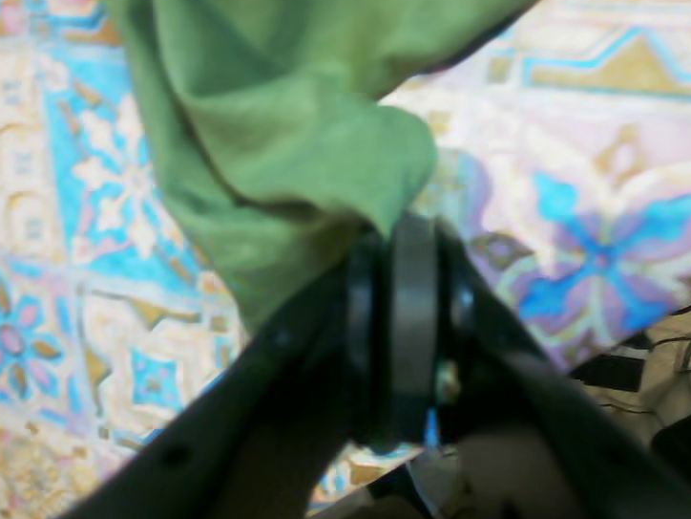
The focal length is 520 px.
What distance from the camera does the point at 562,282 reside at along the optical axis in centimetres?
15.5

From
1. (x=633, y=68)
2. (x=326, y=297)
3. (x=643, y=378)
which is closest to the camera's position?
(x=326, y=297)

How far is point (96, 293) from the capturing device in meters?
0.24

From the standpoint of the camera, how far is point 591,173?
0.474 feet

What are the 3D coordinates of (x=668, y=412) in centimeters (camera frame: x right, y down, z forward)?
(53.9, 25.5, 79.6)

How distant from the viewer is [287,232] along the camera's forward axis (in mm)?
153

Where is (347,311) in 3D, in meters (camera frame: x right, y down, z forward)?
(0.001, 0.009, 0.093)

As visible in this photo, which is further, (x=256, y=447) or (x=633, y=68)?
(x=633, y=68)

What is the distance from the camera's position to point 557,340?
16.0cm

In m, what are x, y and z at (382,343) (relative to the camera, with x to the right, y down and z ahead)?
(0.007, 0.015, 0.094)

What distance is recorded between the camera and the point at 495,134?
0.510ft

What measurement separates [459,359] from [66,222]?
21.0cm

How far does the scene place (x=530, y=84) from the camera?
0.15 m

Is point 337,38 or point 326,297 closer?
point 326,297

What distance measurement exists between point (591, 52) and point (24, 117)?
0.734 ft

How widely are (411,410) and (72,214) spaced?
0.657 feet

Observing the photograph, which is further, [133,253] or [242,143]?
[133,253]

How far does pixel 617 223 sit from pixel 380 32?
87mm

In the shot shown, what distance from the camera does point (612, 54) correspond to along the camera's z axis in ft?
0.45

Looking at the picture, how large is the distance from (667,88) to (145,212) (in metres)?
0.19

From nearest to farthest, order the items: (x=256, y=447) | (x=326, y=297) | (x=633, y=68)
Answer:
(x=256, y=447) < (x=326, y=297) < (x=633, y=68)

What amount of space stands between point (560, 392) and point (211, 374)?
7.23 inches

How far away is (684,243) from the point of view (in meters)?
0.14
